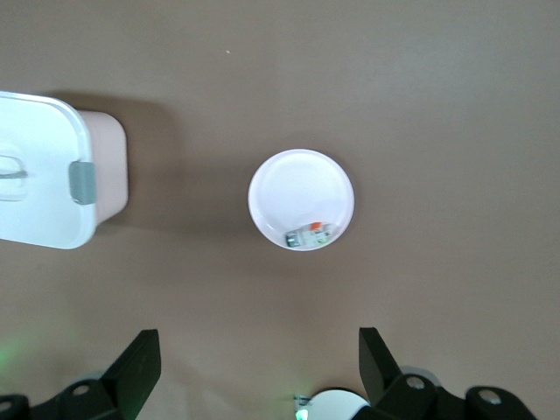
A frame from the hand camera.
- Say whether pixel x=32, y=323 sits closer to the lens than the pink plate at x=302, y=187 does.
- no
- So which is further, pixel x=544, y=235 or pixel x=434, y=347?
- pixel x=434, y=347
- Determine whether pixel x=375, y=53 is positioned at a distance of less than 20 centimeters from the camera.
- no
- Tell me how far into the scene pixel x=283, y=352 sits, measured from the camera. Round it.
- 71 centimeters
